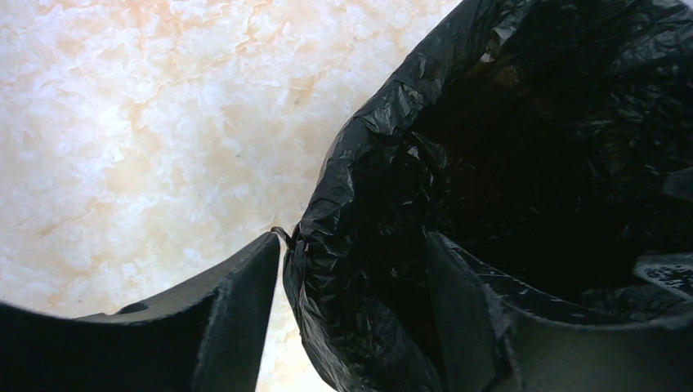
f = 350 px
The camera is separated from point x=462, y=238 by 408 millimeters.
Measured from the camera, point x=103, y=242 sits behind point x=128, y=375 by 323 millimeters.
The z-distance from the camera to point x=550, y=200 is 335 millimeters.
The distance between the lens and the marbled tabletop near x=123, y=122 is 402 millimeters.
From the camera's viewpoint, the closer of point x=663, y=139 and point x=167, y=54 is point x=663, y=139.
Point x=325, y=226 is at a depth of 132 millimeters.
